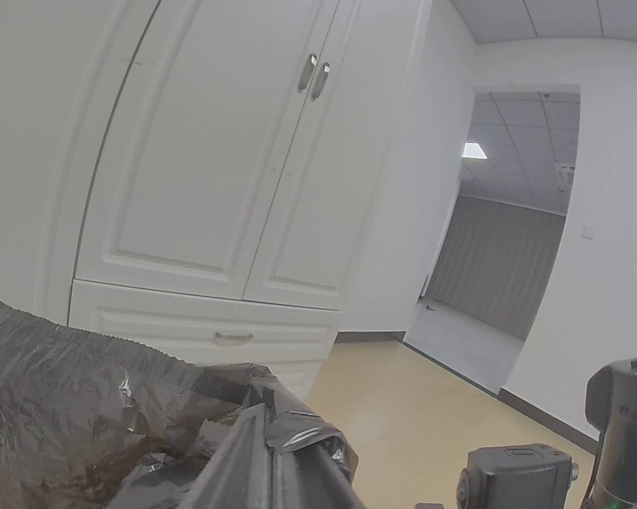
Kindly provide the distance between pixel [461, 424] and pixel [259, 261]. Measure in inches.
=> 54.7 in
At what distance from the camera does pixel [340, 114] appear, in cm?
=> 75.3 cm
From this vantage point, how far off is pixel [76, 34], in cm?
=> 31.9 cm
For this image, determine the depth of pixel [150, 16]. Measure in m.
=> 0.392 m
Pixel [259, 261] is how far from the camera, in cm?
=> 71.2 cm
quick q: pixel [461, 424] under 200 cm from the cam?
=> Yes
